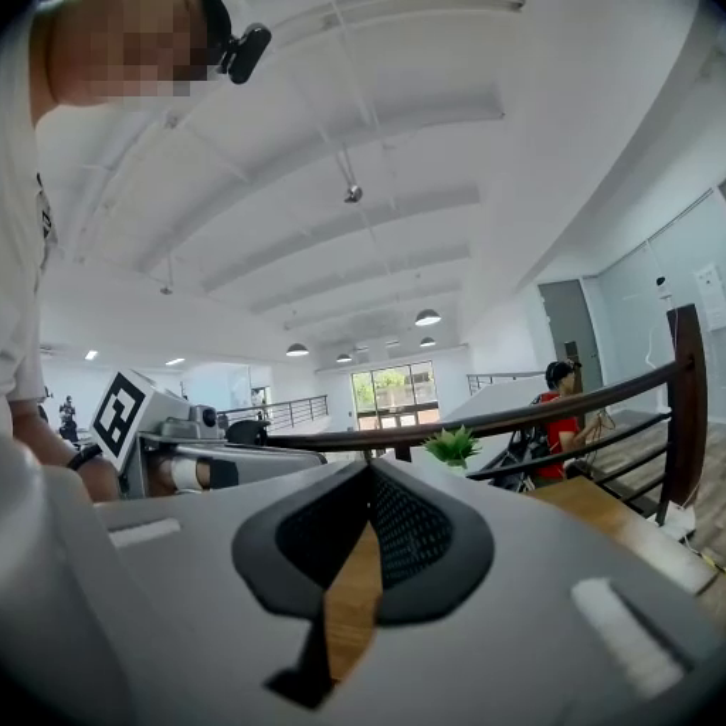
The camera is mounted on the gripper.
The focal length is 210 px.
the plant near (451, 447) how wide
Report lengths in inches. Roughly is fine. about 4 inches
How much distance separates the camera from the plant near (451, 447)? Report lengths in inches. Roughly is fine. about 24 inches
